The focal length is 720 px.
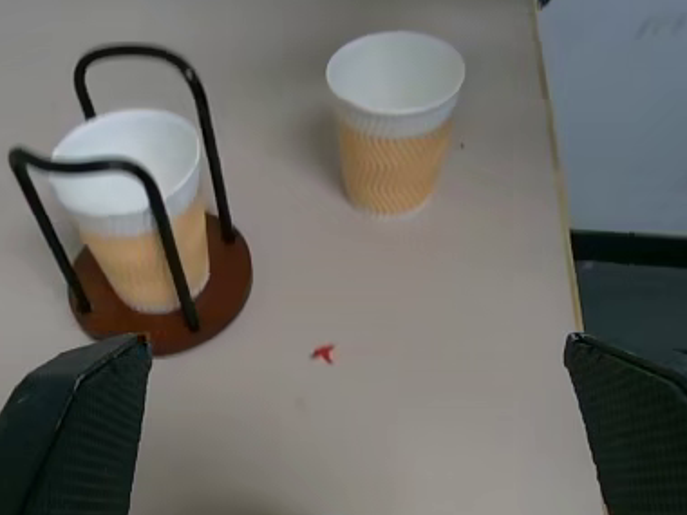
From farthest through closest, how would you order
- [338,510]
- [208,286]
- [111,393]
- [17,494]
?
[208,286] > [338,510] > [111,393] > [17,494]

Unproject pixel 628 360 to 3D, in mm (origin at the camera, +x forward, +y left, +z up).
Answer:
(91, -35, -13)

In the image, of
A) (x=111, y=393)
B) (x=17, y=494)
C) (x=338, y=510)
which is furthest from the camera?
(x=338, y=510)

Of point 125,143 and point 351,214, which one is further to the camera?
point 351,214

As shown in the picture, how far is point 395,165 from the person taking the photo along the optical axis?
1.297 ft

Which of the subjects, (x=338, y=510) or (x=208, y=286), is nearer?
(x=338, y=510)

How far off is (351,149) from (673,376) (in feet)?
1.080

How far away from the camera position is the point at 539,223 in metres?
0.421

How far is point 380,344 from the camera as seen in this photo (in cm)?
36.9

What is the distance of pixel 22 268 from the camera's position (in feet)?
1.313

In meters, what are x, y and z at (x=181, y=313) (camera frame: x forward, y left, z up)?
(0.370, 0.085, -0.030)

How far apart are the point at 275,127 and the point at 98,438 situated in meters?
0.409

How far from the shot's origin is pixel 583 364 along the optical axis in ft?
0.340

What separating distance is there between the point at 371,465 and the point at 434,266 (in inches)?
4.84

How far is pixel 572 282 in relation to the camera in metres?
0.395

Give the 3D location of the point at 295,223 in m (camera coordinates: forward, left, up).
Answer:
(0.422, 0.029, 0.020)

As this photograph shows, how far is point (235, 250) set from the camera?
1.311ft

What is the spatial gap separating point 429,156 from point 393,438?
155 millimetres

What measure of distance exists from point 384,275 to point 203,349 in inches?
4.21

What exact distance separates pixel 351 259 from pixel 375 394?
0.086 metres

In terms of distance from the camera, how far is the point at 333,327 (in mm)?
376

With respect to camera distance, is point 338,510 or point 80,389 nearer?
point 80,389

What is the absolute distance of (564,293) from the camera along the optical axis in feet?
1.278
